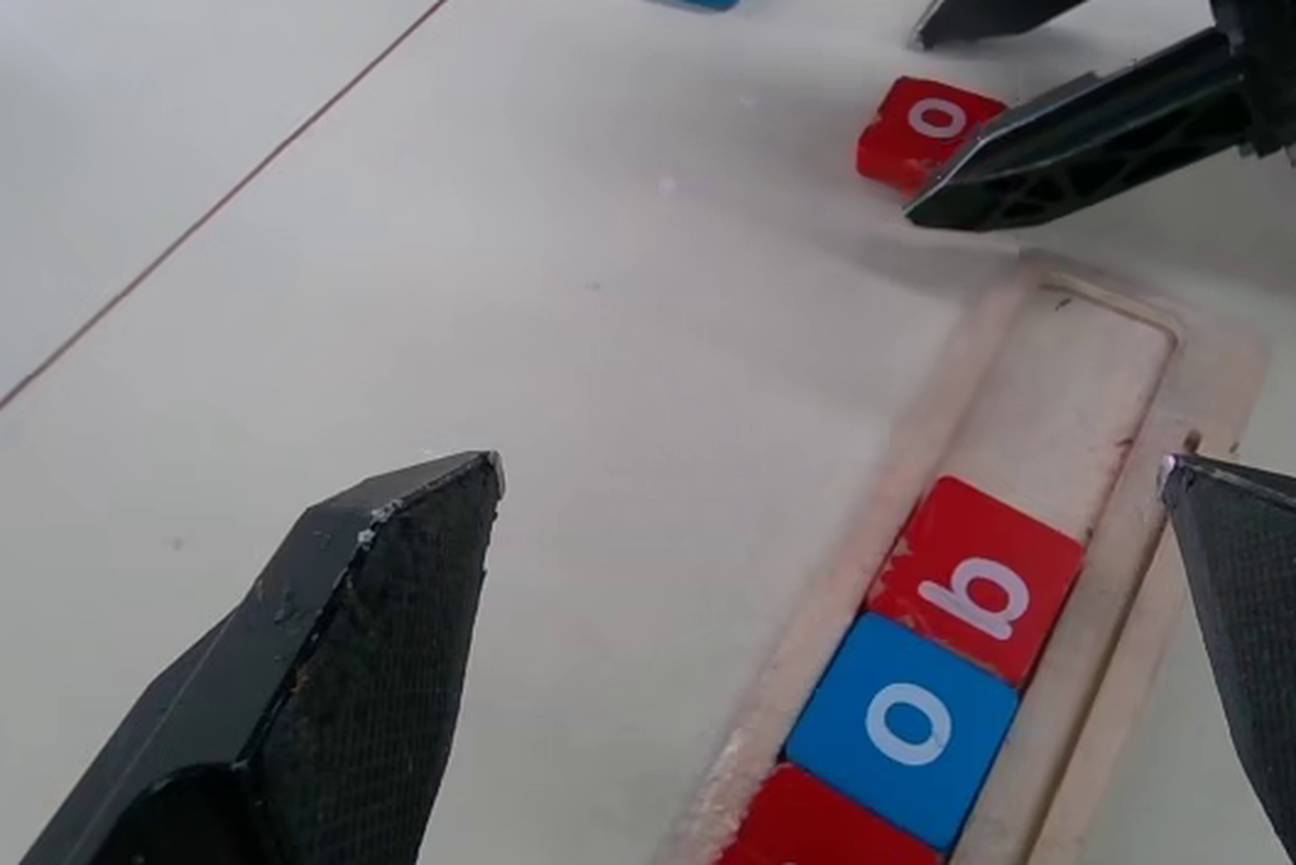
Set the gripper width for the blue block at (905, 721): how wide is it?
about 0.031 metres
